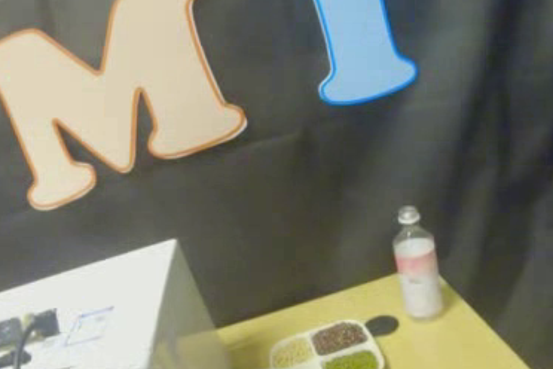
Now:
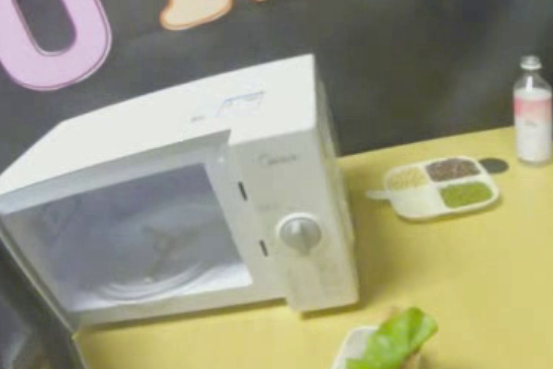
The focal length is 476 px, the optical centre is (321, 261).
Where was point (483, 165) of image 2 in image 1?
[371, 329]
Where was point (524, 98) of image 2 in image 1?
[404, 255]
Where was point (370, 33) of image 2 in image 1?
[244, 192]
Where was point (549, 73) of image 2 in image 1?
[431, 218]
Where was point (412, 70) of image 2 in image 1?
[288, 229]
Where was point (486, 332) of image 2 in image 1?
out of view
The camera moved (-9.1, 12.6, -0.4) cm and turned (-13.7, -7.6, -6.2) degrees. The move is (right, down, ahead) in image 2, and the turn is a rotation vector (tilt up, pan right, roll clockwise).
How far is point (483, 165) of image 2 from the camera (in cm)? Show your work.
Match in image 1: (371, 329)
Lens distortion: too large to triangulate
Estimated depth ≈ 71.9 cm
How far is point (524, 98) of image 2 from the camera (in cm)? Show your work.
Match in image 1: (404, 255)
Lens distortion: too large to triangulate
Estimated depth ≈ 62.4 cm
